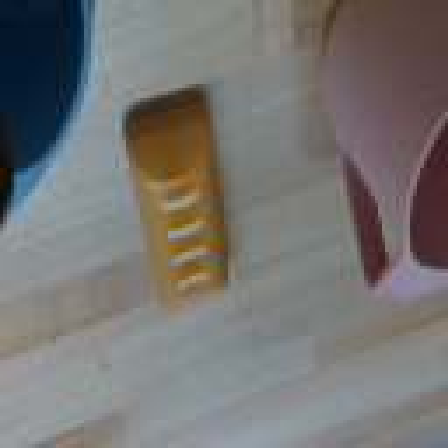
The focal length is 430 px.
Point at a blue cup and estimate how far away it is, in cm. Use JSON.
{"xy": [43, 43], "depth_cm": 14.5}
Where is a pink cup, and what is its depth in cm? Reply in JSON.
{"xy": [386, 64], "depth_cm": 19.7}
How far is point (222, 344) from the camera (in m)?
0.335
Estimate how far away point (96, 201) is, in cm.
25.7
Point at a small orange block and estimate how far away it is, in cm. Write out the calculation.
Pixel: (169, 148)
Edges: (140, 210), (219, 194)
Span in pixels = sqrt((219 - 140)**2 + (210 - 194)**2) = 81 px
Physical span ~ 4.4 cm
Distance from the camera = focal length * physical span / span in pixels = 430 * 4.4 / 81 = 23.4 cm
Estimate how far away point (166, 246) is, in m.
0.249
